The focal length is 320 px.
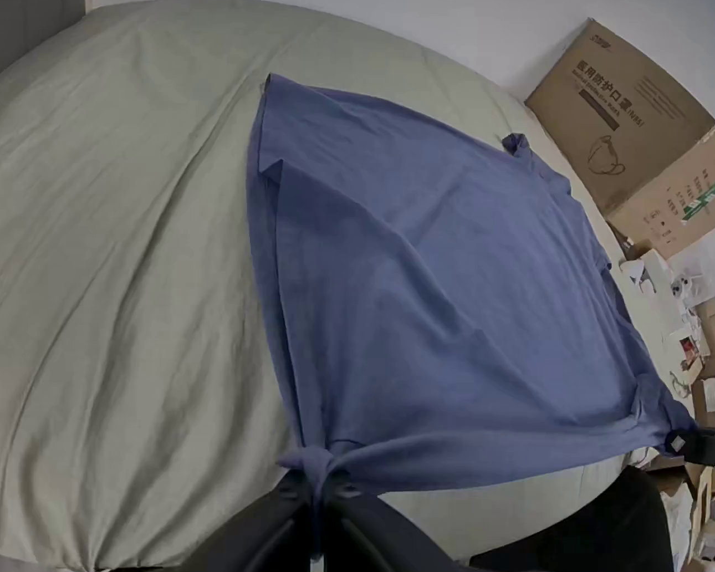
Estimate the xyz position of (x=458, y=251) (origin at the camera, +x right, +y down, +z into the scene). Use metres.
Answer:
(0.103, -0.037, 0.315)

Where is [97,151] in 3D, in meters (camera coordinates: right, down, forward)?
(-0.237, -0.144, 0.217)

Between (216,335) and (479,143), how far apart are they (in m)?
0.52

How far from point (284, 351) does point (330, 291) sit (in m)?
0.06

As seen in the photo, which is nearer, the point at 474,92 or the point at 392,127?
the point at 392,127

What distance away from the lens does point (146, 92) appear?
28.2 cm

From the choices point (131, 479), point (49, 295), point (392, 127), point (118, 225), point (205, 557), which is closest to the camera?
point (205, 557)

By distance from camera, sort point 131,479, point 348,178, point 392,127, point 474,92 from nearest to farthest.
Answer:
point 131,479 < point 348,178 < point 392,127 < point 474,92

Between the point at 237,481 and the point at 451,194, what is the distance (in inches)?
14.12

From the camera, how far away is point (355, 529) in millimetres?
63

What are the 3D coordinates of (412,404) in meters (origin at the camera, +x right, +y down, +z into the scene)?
(0.040, 0.080, 0.205)

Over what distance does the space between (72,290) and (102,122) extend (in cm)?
21.6

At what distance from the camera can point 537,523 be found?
20.7 centimetres

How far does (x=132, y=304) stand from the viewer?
16.9 centimetres

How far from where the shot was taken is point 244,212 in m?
0.24

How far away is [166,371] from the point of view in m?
0.16

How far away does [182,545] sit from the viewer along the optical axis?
0.366 feet

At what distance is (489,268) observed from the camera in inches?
12.78

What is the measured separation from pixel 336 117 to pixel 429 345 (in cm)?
29.5

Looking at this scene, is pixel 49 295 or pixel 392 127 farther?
pixel 392 127

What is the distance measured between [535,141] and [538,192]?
1.094ft

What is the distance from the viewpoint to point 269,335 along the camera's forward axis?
0.643ft

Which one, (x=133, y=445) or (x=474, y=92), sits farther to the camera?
(x=474, y=92)
